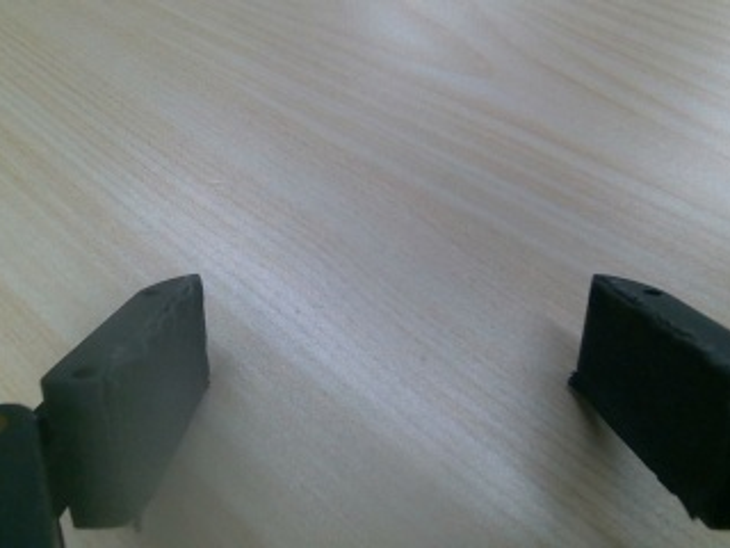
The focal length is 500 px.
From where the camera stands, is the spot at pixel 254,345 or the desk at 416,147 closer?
It's the spot at pixel 254,345.
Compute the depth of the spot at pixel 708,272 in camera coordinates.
11.8 cm from the camera.
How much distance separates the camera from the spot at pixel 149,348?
Maybe 6.8 cm.
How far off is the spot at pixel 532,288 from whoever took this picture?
11.4 cm.
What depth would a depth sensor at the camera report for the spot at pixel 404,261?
11.7 cm, roughly.
